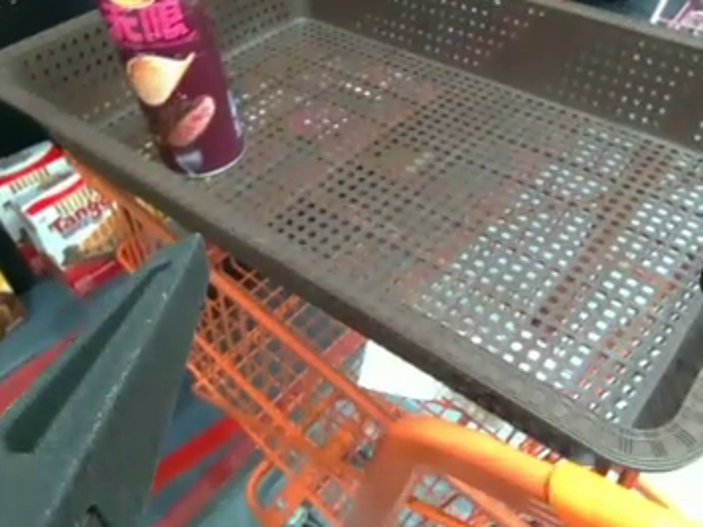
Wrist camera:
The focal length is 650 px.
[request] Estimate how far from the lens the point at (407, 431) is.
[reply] Somewhere near 30.4 centimeters.
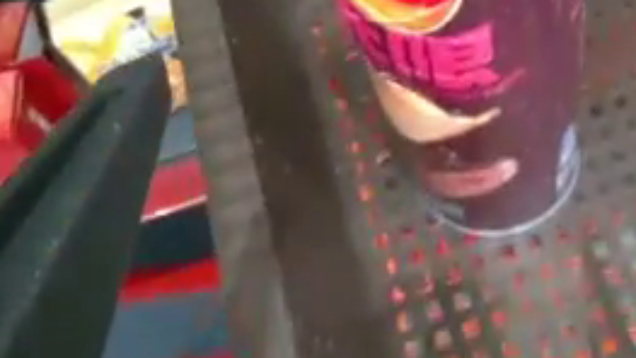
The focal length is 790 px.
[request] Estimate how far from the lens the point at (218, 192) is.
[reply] Somewhere near 26.2 centimeters.
